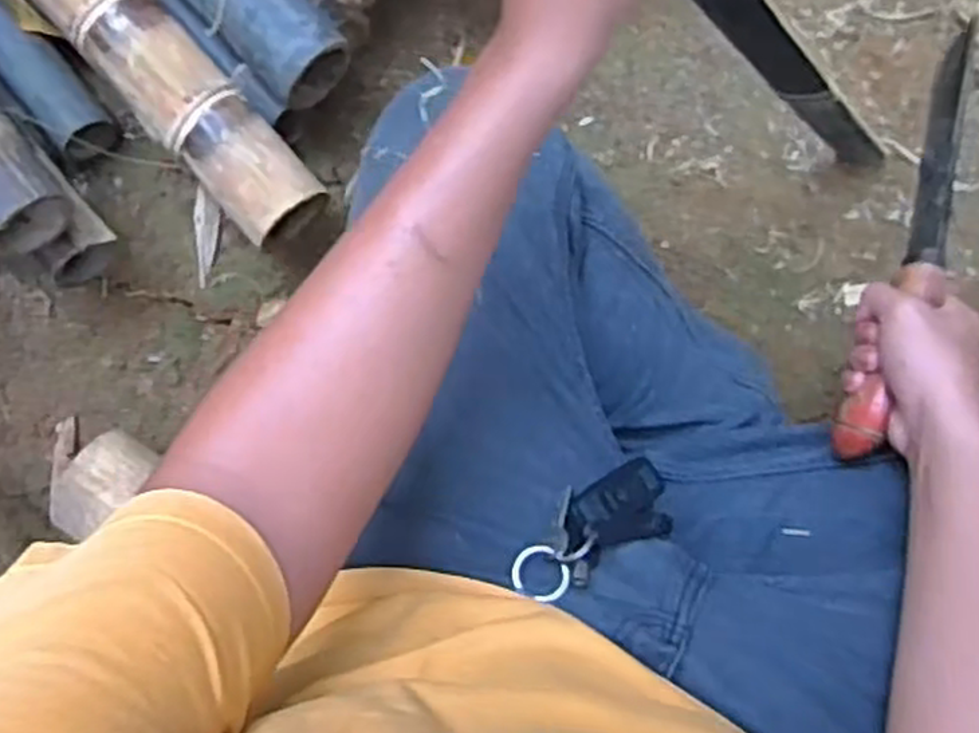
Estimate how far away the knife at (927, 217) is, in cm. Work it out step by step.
Edges: (978, 13), (852, 459)
True size across the line of sight ≈ 32.1 cm
Size in pixels = √((978 − 852)² + (459 − 13)²) = 463 px
Focal length ≈ 950 px
Distance = focal length × true size ÷ size in pixels = 950 × 32.1 ÷ 463 = 65.9 cm
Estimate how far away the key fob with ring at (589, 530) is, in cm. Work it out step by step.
Edges: (508, 581), (664, 487)
True size across the line of sight ≈ 10.8 cm
Size in pixels = √((664 − 508)² + (581 − 487)²) = 182 px
Distance = focal length × true size ÷ size in pixels = 950 × 10.8 ÷ 182 = 56.4 cm
